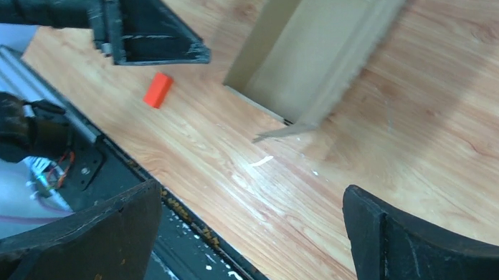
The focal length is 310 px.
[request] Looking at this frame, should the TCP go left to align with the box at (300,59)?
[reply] nope
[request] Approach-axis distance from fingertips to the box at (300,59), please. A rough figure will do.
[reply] about 260 mm
